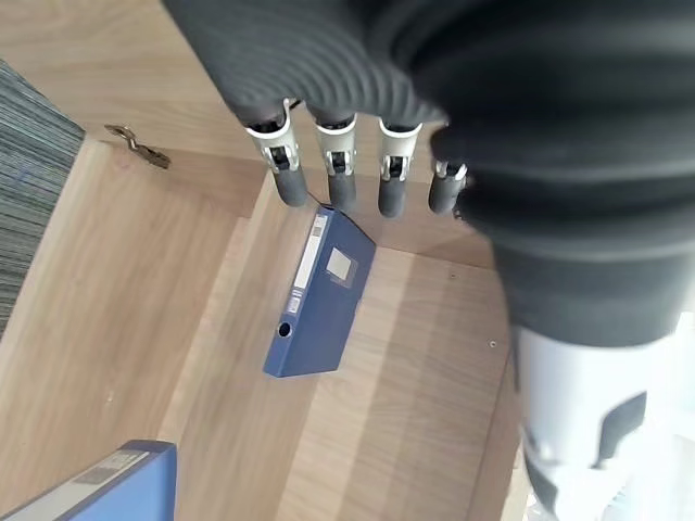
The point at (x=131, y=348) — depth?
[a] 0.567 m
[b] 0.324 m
[a]
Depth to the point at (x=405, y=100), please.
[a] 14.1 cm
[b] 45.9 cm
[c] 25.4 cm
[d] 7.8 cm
[d]
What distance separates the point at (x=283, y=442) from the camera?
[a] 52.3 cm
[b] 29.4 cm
[a]
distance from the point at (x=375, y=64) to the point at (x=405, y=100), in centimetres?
1.2 cm
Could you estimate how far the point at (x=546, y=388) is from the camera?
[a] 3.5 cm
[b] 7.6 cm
[b]
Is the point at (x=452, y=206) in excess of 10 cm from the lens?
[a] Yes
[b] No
[a]
